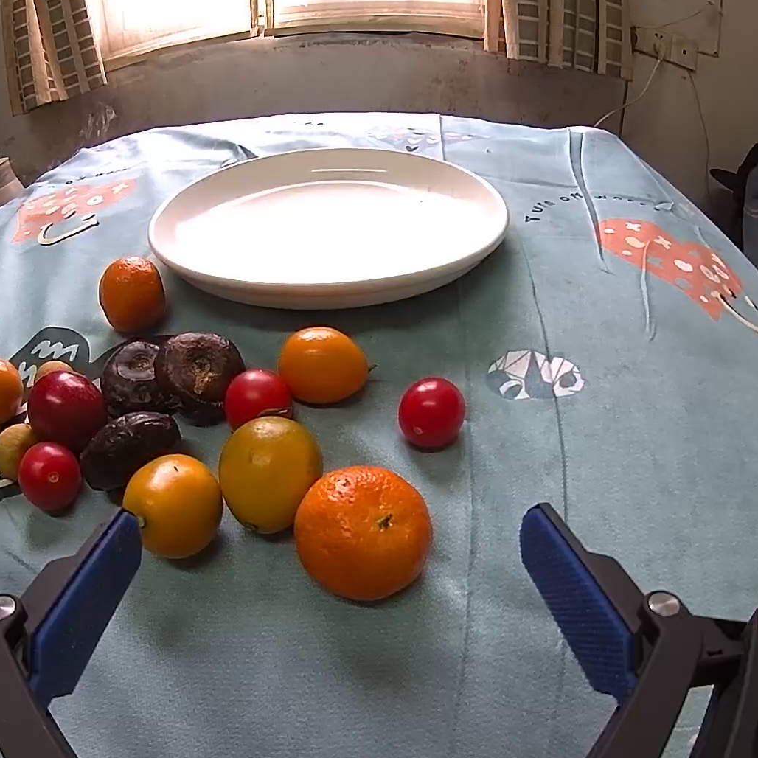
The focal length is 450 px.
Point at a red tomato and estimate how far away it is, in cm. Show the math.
Location: (432, 409)
Endpoints: (431, 377), (431, 447)
Span in pixels = 447 - 377 = 70 px
True span: about 2.9 cm
Depth = focal length * true span / span in pixels = 450 * 2.9 / 70 = 18.6 cm
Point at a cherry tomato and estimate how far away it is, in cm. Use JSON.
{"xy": [51, 473], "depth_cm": 16.2}
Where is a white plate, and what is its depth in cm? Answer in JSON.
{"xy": [313, 226], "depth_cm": 33.3}
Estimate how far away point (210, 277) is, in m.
0.23
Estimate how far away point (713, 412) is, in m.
0.17
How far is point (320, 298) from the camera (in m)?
0.23
